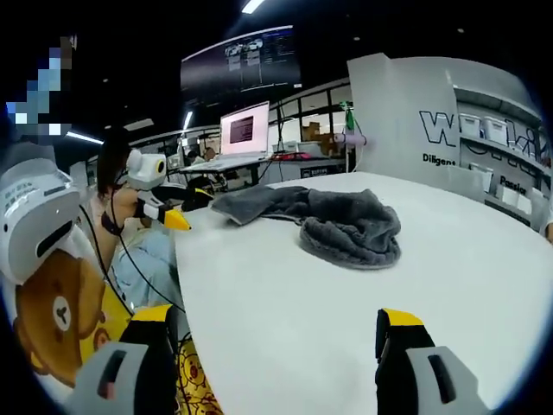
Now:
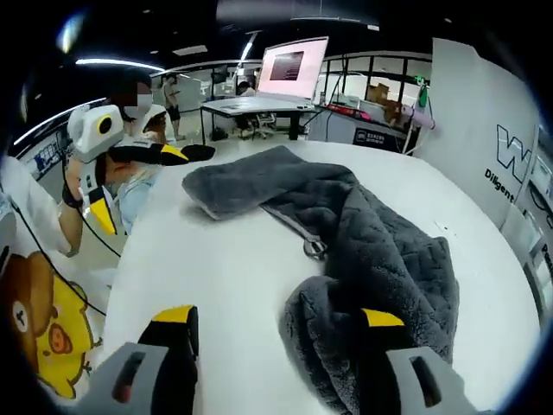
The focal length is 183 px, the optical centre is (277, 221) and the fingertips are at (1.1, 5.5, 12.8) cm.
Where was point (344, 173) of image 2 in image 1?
[302, 189]
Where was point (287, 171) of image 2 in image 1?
[271, 192]
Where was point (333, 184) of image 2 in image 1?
[299, 193]
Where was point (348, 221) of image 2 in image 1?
[313, 196]
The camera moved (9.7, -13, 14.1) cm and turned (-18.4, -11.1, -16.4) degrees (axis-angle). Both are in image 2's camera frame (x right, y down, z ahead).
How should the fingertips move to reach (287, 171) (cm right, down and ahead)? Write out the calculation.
Same point in image 1: (271, 192)
Lens distortion: small
Without the rotation = (271, 192) rotated by (18.4, 11.1, 16.4) degrees = (327, 131)
Parallax in x = 327 - 287 = 40 px
Pixels from centre = 327 - 277 = 50 px
Depth = (focal length * move right - pixels from centre * move ahead) / parallax = (183 * 9.7 - 50 * 14.1) / 40 = (1775.1 - 705) / 40 = 1070.1 / 40 = 26.8 cm
Right of the camera ≈ 1.4 cm
Down from the camera ≈ -7.5 cm
Offset = (right, down, depth) - fingertips = (1.4, -7.5, 26.8) - (1.1, 5.5, 12.8) = (0.3, -13.0, 14.0) cm
Between the fingers? no
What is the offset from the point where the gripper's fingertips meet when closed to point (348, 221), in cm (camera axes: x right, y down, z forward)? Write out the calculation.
Same point in image 1: (313, 196)
Lens distortion: small
Without the rotation = (313, 196) rotated by (18.4, 11.1, 16.4) degrees = (373, 147)
Parallax in y = 147 - 221 = -74 px
Pixels from centre = 147 - 221 = -74 px
Depth = (focal length * move down - pixels from centre * move ahead) / parallax = (183 * (-13) - (-74) * 14.1) / (-74) = (-2379 - (-1043.4)) / (-74) = -1335.6 / (-74) = 18.0 cm
Right of the camera ≈ 7.4 cm
Down from the camera ≈ 0.0 cm
Offset = (right, down, depth) - fingertips = (7.4, 0.0, 18.0) - (1.1, 5.5, 12.8) = (6.3, -5.5, 5.2) cm
Between the fingers? no
